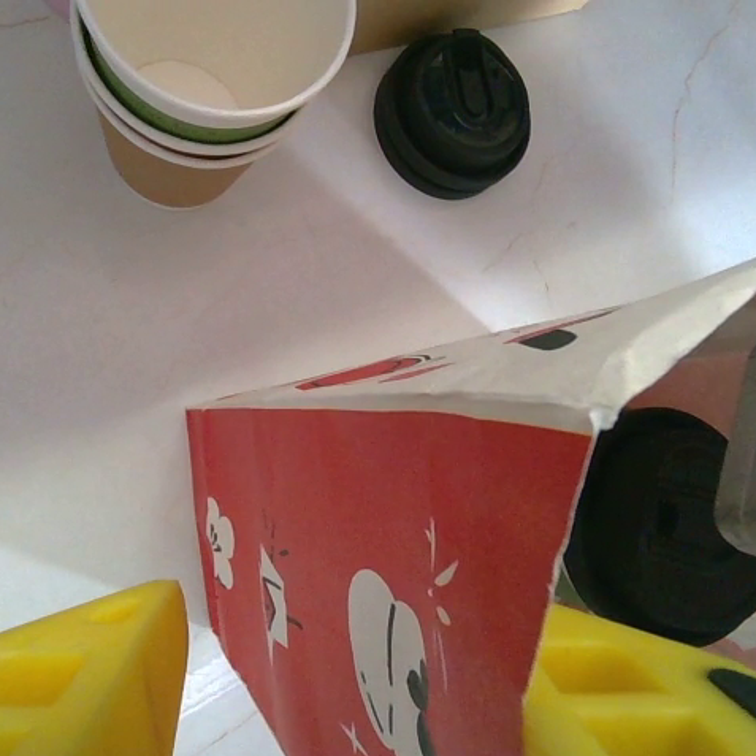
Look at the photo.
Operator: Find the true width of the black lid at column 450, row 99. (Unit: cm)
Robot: 8.6 cm
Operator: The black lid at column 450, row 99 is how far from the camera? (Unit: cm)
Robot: 32.7 cm
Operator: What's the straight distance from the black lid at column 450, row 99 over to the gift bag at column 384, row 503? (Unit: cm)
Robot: 30.1 cm
